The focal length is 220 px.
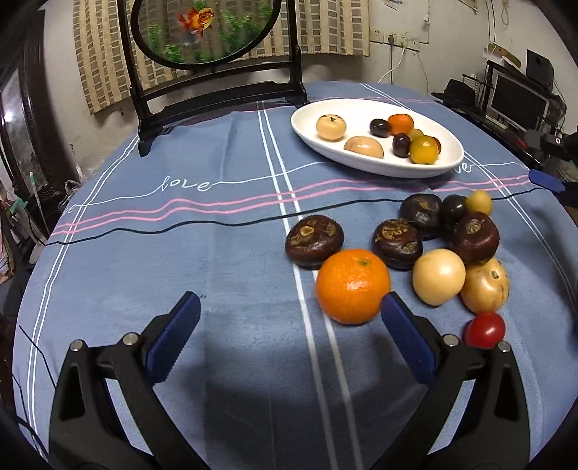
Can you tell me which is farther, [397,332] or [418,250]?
[418,250]

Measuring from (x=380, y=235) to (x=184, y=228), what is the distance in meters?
0.170

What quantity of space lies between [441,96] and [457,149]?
111.4 centimetres

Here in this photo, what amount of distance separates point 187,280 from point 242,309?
0.051m

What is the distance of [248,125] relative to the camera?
0.361m

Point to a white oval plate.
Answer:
[450,159]

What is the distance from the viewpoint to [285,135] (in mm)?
319

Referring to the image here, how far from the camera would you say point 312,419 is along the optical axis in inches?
3.42

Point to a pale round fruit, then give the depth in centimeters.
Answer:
[438, 276], 11.4 centimeters

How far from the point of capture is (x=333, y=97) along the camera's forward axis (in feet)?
1.461

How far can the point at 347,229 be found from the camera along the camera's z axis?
0.184 metres

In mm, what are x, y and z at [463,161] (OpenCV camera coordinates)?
(268, -103, 251)

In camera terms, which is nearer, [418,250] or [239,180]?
[418,250]

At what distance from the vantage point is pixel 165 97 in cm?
85.0

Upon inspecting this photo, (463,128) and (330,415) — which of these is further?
(463,128)

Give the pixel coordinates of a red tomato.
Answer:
(484, 329)

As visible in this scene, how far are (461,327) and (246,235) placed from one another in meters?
0.186

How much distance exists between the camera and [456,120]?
358 mm

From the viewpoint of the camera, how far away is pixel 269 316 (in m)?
0.136

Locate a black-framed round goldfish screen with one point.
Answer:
(205, 32)

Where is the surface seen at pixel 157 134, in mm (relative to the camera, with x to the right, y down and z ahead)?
(-290, -208, 395)
